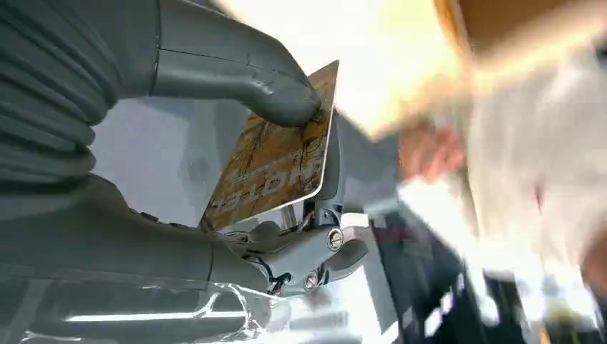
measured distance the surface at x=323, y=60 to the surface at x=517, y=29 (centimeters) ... 19.7
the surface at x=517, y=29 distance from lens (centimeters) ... 16.9
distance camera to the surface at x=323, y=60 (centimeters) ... 33.5
